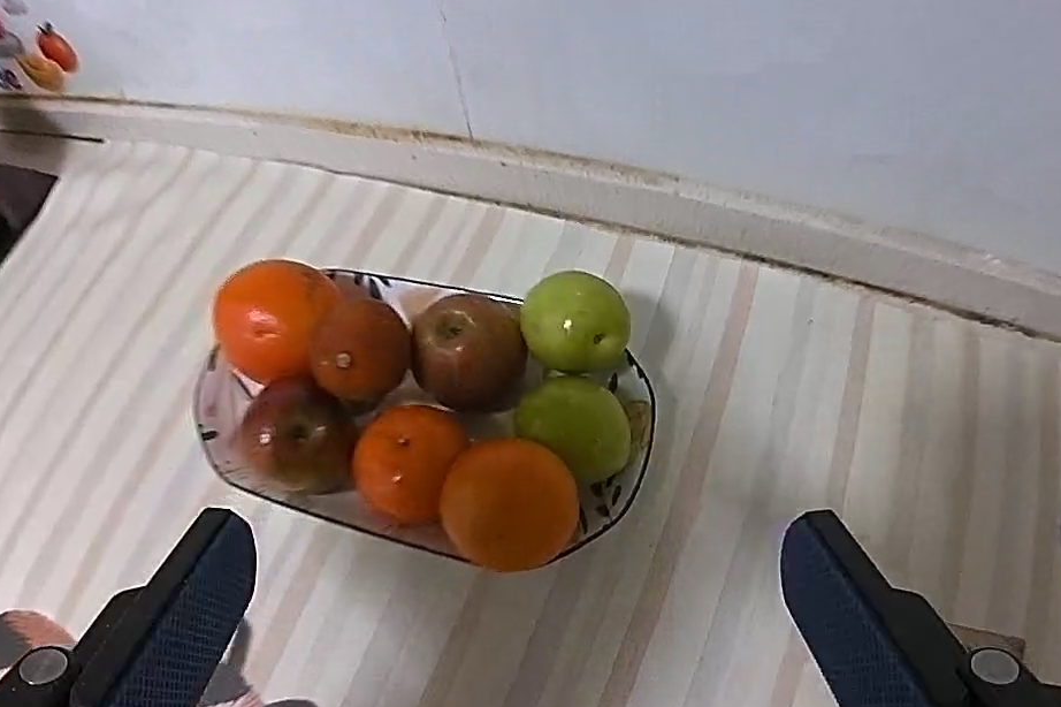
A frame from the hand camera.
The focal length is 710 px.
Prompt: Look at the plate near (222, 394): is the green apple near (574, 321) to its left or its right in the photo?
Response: right

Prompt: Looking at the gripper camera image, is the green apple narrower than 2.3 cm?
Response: nope

